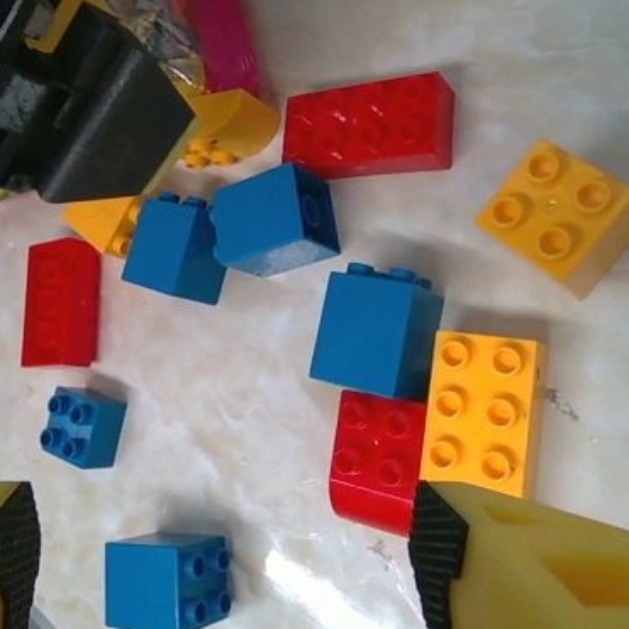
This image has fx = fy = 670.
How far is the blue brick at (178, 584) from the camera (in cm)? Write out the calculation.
Real span ~ 5.1 cm
Edge pixels: (104, 584), (231, 584)
Span in pixels = 231 - 104 = 127 px
Depth = focal length * real span / span in pixels = 670 * 5.1 / 127 = 26.9 cm
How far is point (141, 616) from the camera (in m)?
0.254
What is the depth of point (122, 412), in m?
0.320
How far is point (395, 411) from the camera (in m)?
0.223
